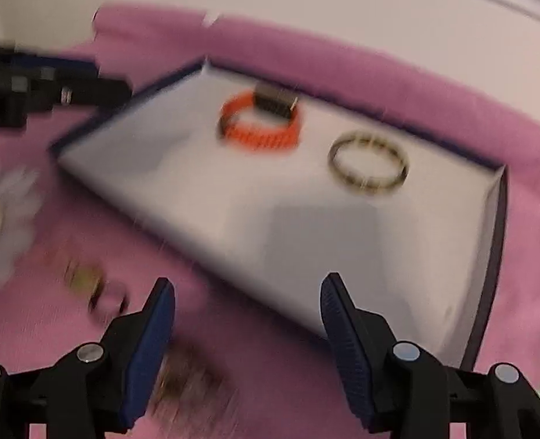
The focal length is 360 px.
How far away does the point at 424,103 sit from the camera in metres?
0.305

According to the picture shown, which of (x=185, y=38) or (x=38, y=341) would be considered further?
(x=185, y=38)

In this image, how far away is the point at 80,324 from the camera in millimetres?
168

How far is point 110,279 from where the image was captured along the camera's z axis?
189 millimetres

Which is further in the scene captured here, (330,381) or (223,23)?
(223,23)

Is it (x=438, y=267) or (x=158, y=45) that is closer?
(x=438, y=267)

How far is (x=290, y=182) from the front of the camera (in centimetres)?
24.8

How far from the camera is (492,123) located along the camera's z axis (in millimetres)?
273

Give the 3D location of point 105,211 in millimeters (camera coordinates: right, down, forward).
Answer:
(-112, -4, 225)

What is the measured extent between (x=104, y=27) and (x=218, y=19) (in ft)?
0.808

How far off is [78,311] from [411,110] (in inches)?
12.70

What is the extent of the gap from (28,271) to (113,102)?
12.2 cm

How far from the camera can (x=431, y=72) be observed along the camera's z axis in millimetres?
303

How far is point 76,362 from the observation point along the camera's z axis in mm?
67

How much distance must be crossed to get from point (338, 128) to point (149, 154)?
0.155 m

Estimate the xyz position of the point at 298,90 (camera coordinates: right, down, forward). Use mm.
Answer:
(25, -110, 292)

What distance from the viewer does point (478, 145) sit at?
0.289 m

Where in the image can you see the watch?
(260, 127)
